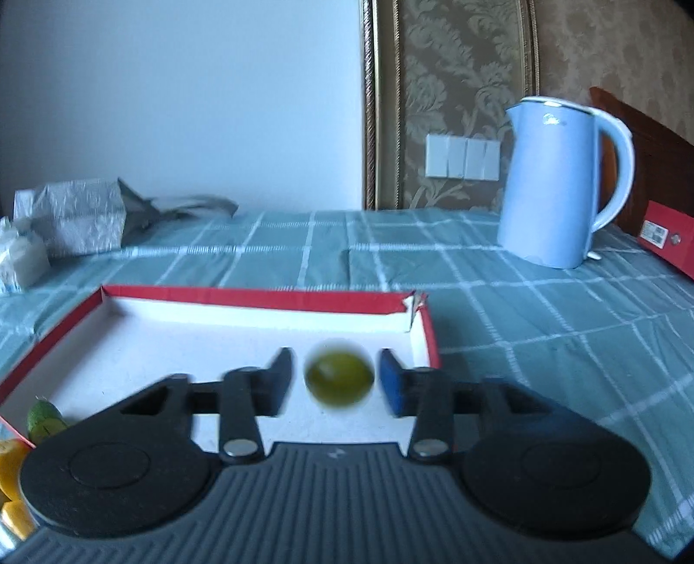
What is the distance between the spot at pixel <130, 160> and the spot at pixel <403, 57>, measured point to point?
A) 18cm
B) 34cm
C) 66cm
C
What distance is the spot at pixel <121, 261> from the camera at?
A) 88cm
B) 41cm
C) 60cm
B
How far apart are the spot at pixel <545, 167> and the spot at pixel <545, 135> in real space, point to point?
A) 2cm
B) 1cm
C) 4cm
C
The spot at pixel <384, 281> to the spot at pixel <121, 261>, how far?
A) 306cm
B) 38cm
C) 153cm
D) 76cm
B
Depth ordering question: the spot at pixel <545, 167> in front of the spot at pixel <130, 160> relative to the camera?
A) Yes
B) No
A
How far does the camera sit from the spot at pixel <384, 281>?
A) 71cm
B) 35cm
B
